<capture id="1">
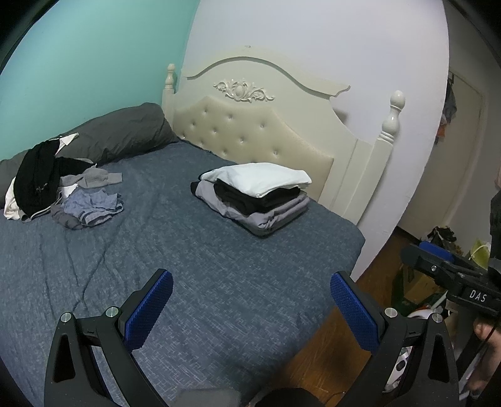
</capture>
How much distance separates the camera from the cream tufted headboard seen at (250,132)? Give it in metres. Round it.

That's 0.87 metres.

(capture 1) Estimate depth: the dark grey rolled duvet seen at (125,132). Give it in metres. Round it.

Approximately 0.79 metres.

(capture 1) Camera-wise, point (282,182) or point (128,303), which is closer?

Point (128,303) is closest.

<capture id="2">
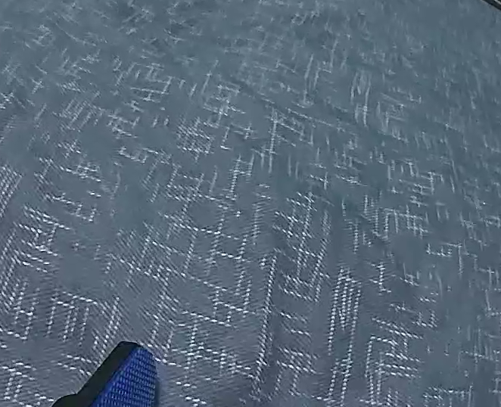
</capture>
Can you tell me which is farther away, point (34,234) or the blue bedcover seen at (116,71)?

The blue bedcover seen at (116,71) is deeper.

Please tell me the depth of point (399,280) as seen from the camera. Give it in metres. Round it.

Looks like 0.19 metres.

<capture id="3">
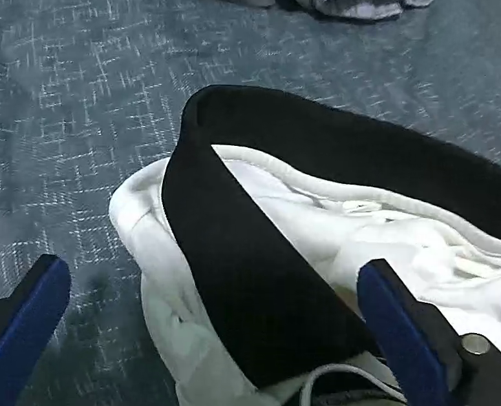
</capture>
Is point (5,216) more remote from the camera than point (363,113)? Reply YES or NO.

NO

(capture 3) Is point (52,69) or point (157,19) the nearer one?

Point (52,69) is nearer.

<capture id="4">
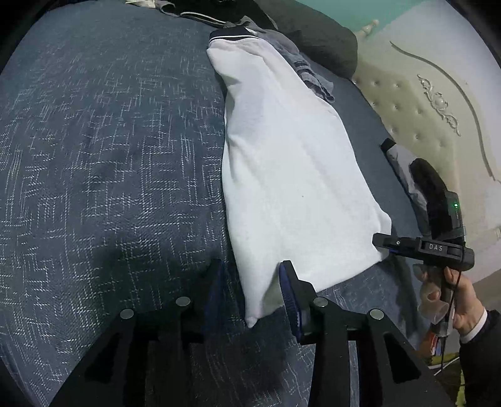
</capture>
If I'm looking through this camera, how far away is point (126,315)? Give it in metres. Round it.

Point (126,315) sits about 0.06 metres away.

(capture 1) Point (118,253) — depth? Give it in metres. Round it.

Its depth is about 0.42 metres.

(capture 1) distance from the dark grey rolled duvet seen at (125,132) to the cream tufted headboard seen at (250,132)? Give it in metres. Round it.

Somewhere around 0.67 metres.

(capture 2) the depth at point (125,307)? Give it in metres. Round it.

Approximately 0.15 metres.

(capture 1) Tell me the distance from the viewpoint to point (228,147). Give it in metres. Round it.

0.98 metres from the camera.

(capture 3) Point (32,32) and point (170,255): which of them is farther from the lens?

Point (32,32) is deeper.

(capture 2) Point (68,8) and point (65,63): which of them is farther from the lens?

Looks like point (68,8).

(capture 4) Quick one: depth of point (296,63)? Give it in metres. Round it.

About 0.32 metres from the camera.

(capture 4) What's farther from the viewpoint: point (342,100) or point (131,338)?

The more distant is point (342,100).

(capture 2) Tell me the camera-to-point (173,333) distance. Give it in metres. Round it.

About 0.15 metres.

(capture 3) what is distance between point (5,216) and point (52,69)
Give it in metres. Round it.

About 0.09 metres.

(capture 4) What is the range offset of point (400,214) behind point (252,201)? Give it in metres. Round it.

My estimate is 0.24 metres.

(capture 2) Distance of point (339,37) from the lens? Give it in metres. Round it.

0.30 metres or so.

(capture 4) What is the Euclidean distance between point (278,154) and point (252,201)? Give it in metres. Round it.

Somewhere around 0.06 metres.

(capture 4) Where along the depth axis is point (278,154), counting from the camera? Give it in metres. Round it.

About 0.17 metres from the camera.

